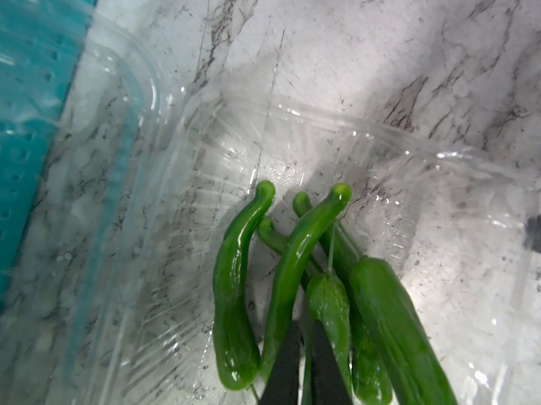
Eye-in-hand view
Prompt: what side of the small green pepper @ (x=382, y=299) is the gripper on, horizontally speaking, in this image?
Response: left

Prompt: Moving the small green pepper @ (x=382, y=299) toward the teal basket @ (x=36, y=65): is that a move to the left or to the right in this view?
Response: left

Prompt: Down or up in the image: which way moves the gripper away from the teal basket @ (x=36, y=65)?
Response: down

Prompt: Which way, closer to the camera or farther from it, must the teal basket @ (x=36, y=65) be carried to arrive at the small green pepper @ (x=382, y=299)?
Response: closer

Prompt: Given the teal basket @ (x=36, y=65), is the small green pepper @ (x=382, y=299) down or up from it in the picture?
Response: down

